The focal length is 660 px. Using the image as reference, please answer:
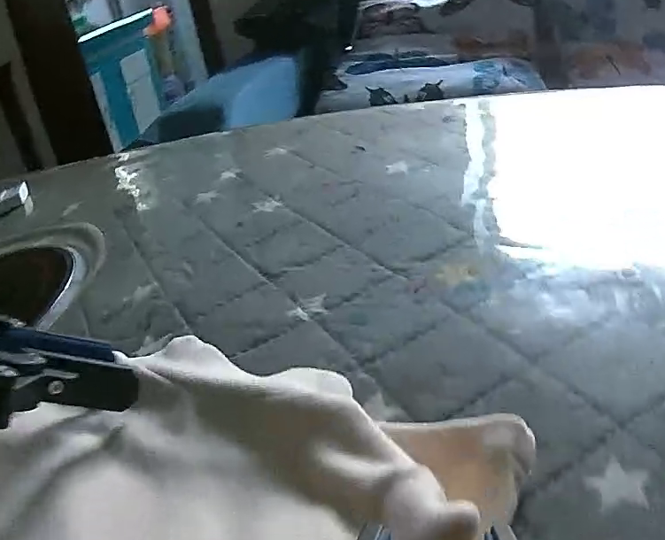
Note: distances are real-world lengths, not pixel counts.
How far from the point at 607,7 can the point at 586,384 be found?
1601 mm

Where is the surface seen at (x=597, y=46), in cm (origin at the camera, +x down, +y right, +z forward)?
(-60.8, 65.6, 154.8)

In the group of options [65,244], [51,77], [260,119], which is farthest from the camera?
[51,77]

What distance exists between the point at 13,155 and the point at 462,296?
2.560m

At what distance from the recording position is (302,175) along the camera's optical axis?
0.492 meters

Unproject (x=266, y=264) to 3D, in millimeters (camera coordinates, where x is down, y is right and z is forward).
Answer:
(-4, -38, 375)

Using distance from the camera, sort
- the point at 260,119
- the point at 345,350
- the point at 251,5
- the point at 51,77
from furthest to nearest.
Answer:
the point at 51,77 → the point at 251,5 → the point at 260,119 → the point at 345,350

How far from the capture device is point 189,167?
586 millimetres

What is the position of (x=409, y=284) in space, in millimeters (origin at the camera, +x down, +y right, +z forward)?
(7, 37, 318)

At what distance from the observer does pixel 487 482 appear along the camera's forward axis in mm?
193

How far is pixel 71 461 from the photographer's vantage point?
225 millimetres

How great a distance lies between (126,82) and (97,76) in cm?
26.1

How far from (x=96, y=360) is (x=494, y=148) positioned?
12.54 inches

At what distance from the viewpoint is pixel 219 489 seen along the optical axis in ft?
0.623

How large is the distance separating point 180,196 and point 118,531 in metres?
0.373

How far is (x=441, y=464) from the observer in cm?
20.2

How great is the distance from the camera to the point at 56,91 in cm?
237.8

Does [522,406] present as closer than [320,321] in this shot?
Yes

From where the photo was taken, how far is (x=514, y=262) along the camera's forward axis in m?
0.314

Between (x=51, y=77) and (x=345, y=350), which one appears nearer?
(x=345, y=350)

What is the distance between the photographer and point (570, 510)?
18.2 centimetres

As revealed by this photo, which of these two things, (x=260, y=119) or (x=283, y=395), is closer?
(x=283, y=395)

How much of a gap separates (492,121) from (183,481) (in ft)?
1.327
